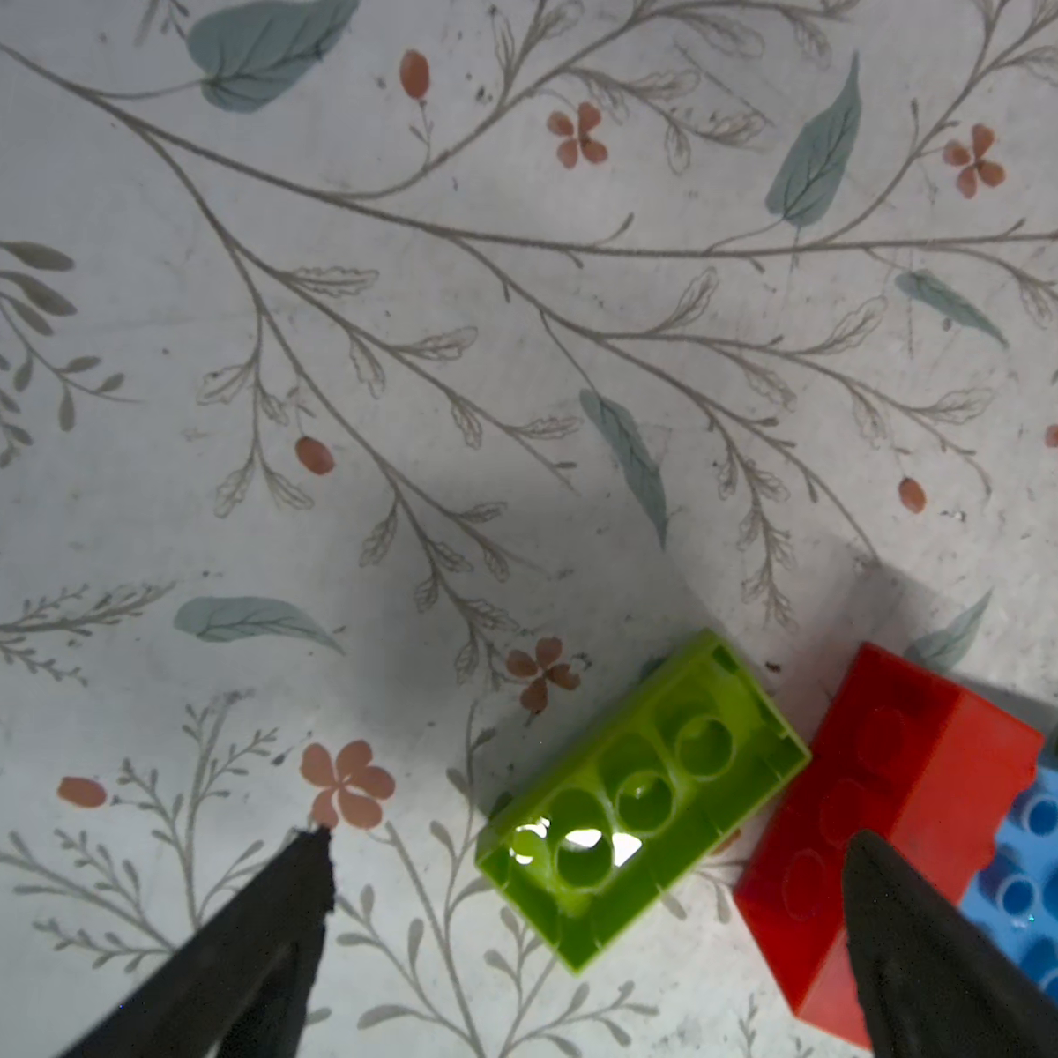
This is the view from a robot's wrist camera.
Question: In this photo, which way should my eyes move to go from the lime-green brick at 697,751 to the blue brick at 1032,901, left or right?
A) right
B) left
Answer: A

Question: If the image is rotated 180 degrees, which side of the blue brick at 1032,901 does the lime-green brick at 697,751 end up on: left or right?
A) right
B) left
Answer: A

